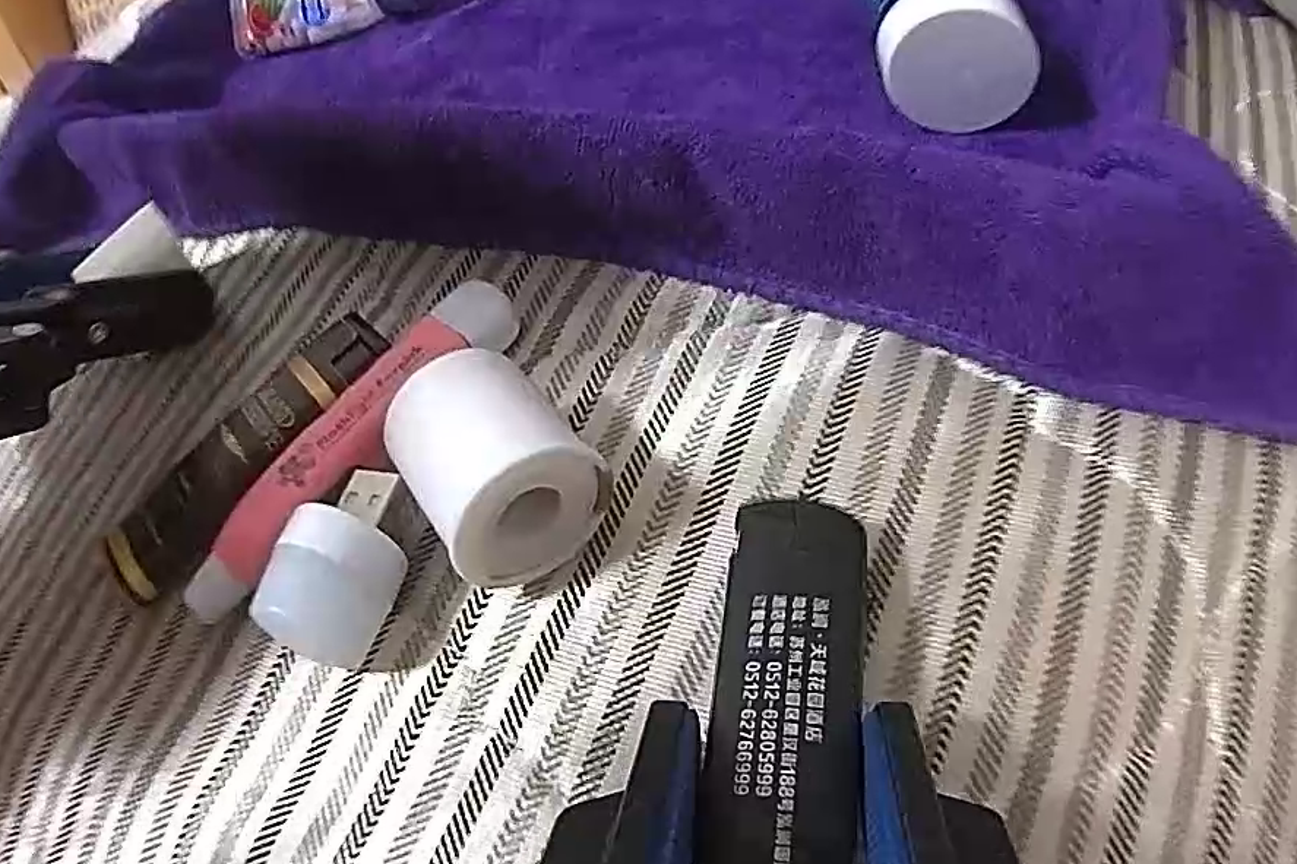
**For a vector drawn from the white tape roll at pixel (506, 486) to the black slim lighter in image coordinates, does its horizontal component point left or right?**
Right

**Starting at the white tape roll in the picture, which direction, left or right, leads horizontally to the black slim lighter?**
Right

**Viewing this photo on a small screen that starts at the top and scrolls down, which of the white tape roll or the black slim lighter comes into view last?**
The black slim lighter

